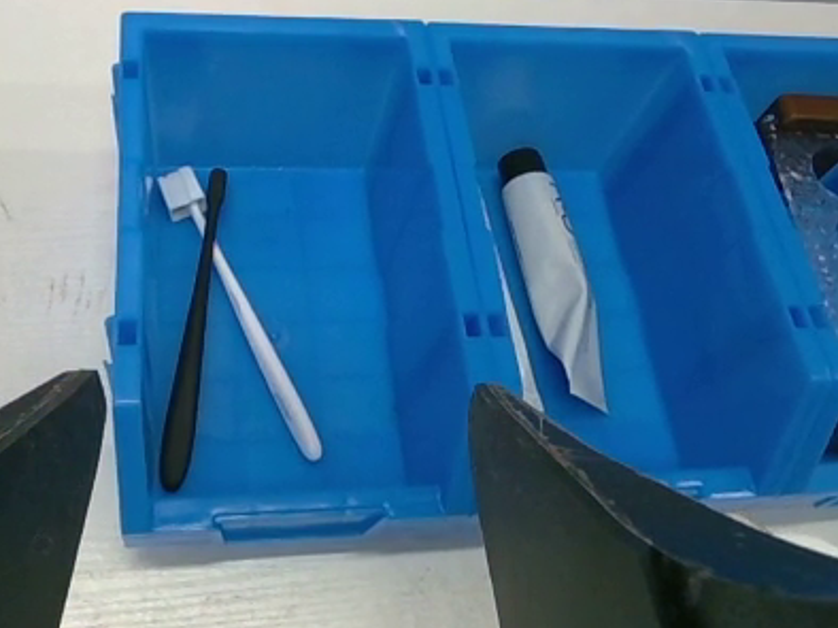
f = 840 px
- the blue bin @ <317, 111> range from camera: 0.454 m.
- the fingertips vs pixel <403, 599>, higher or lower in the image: Higher.
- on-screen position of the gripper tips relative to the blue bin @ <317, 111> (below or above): Below.
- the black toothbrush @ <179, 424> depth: 0.406 m.
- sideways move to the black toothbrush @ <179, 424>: Left 0.060 m.
